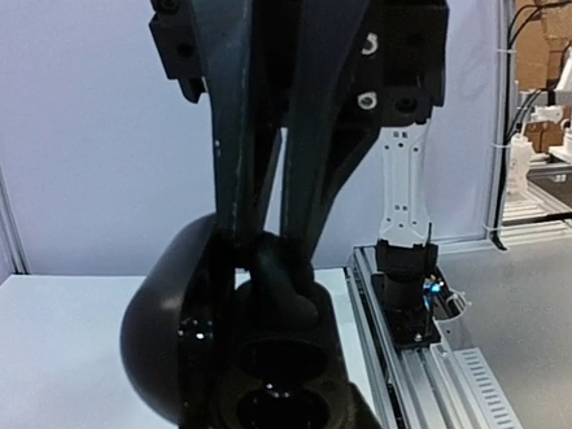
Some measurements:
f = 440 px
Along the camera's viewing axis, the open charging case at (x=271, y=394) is 3 in out.
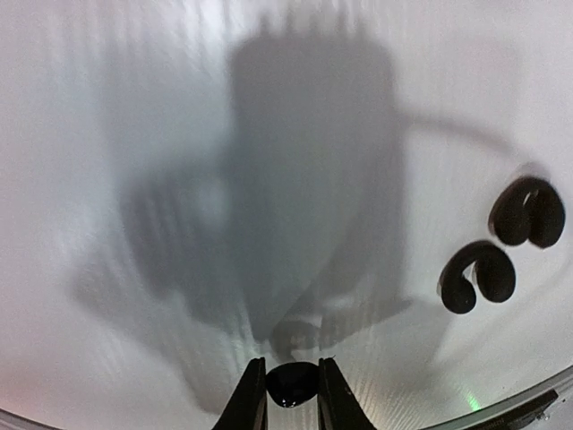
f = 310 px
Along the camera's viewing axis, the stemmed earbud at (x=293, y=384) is 3 in out.
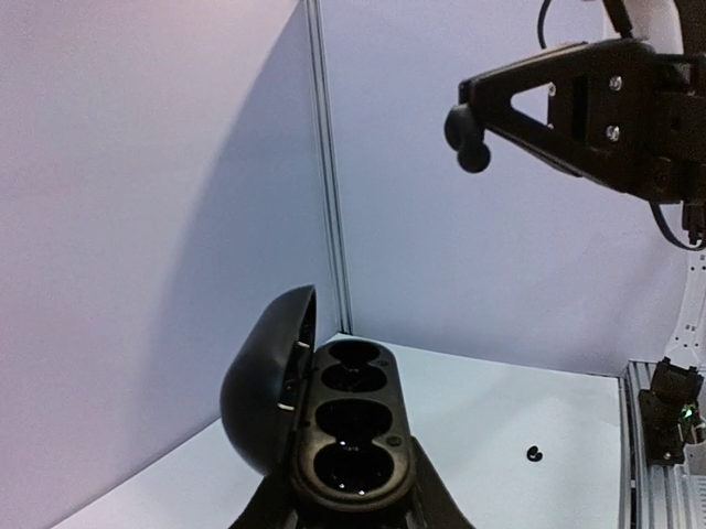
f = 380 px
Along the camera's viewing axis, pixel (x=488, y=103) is 5 in out.
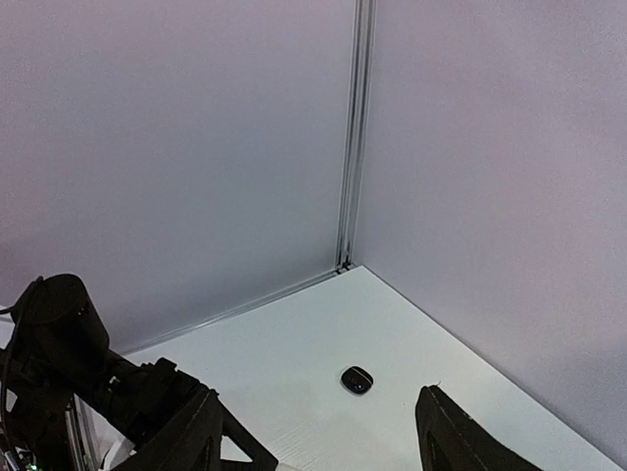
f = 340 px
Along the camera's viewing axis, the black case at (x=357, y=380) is 21 in out.
